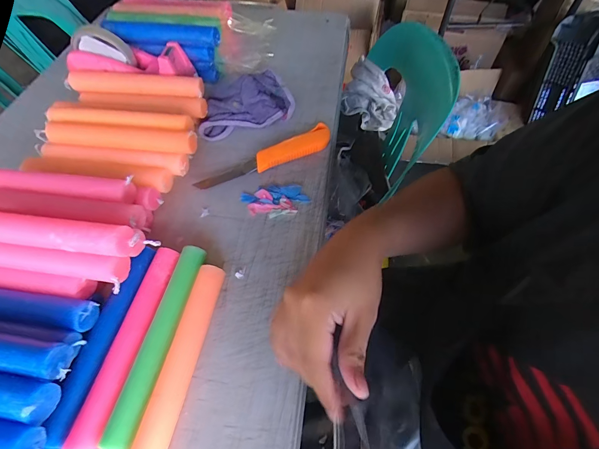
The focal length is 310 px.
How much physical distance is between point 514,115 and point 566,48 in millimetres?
280

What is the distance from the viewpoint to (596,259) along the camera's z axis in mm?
181

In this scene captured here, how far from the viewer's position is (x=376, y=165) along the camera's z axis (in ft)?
2.39

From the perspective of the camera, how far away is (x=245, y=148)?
0.48 meters

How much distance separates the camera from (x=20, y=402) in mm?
230

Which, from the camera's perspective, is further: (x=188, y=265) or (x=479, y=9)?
(x=479, y=9)

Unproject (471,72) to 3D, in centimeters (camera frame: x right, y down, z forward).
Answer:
(75.7, -67.0, 137.4)

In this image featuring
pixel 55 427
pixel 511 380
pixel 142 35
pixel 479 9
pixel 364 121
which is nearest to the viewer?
pixel 511 380

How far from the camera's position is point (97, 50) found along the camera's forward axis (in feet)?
1.51

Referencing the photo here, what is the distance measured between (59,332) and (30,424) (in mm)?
77

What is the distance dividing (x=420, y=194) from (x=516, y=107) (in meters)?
1.49

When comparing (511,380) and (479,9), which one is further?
(479,9)

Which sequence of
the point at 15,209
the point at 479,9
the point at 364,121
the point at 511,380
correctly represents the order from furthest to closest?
the point at 479,9 → the point at 364,121 → the point at 15,209 → the point at 511,380

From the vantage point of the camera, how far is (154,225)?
39.7cm

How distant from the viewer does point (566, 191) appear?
0.20 metres

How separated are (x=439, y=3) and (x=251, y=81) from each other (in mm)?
1595

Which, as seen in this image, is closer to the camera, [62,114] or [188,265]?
[188,265]

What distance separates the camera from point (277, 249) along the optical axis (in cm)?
37.7

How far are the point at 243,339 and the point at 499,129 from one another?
1.42 m

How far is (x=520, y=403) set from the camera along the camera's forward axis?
0.22 meters

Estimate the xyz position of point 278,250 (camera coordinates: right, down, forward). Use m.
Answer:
(-0.025, 0.031, 0.376)

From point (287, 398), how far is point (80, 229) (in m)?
0.24

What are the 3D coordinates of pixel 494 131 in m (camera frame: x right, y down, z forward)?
(0.819, -0.393, 1.310)
